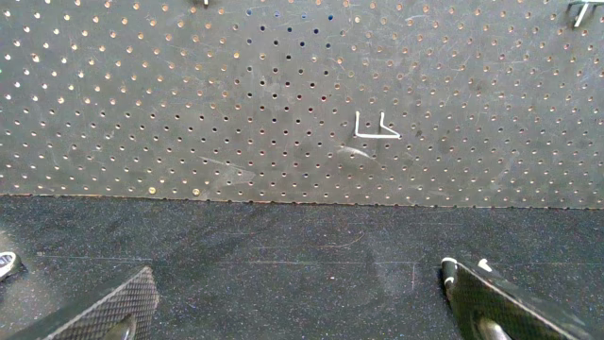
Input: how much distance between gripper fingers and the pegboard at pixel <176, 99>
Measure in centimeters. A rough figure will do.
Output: The pegboard at pixel <176, 99> is 28 cm away.
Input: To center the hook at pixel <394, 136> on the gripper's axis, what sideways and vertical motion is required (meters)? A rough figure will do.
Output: Move the gripper 0.10 m to the right and 0.04 m down.
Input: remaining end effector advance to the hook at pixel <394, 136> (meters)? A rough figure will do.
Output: About 0.25 m, forward only.
